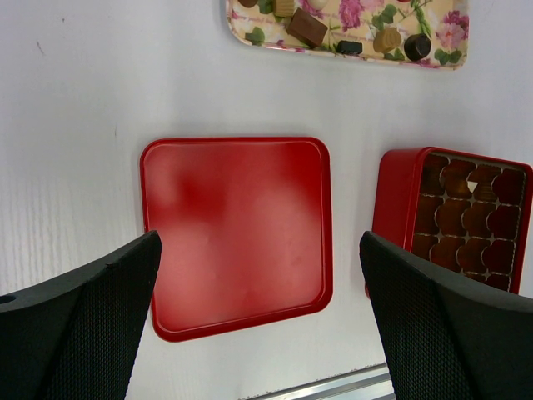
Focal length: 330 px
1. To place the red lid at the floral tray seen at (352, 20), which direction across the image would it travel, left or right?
right
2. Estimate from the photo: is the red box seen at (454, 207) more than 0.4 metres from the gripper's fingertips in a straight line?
no
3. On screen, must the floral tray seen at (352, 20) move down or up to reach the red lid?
down
